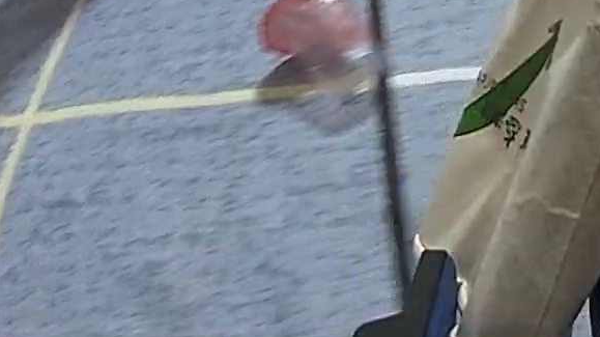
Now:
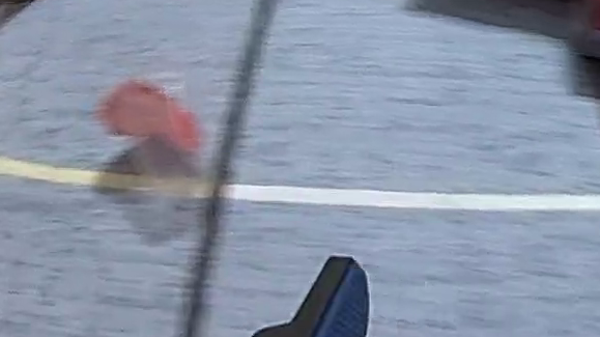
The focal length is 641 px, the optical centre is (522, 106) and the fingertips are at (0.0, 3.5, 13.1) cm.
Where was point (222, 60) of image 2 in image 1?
out of view
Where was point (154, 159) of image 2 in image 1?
[311, 69]
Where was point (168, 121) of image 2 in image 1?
[330, 24]
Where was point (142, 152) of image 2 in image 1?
[296, 64]
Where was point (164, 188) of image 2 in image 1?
[328, 89]
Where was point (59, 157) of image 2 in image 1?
[209, 84]
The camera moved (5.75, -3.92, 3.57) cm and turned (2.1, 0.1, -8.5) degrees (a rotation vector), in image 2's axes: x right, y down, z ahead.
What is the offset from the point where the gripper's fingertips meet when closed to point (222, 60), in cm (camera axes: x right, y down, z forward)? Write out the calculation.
Match in image 1: out of view, so can't triangulate
Depth ≈ 26.2 cm
Right of the camera ≈ -13.3 cm
Down from the camera ≈ -2.0 cm
From the fingertips = (right, down, depth) − fingertips = (-13.3, -2.0, 26.2) − (0.0, 3.5, 13.1) = (-13.3, -5.5, 13.1) cm
Between the fingers? no
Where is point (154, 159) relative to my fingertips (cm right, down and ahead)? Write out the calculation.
Match in image 1: (311, 69)
Lens distortion: too large to triangulate
Depth ≈ 21.7 cm
Right of the camera ≈ -14.2 cm
Down from the camera ≈ 2.1 cm
From the fingertips = (right, down, depth) − fingertips = (-14.2, 2.1, 21.7) − (0.0, 3.5, 13.1) = (-14.2, -1.4, 8.6) cm
Between the fingers? no
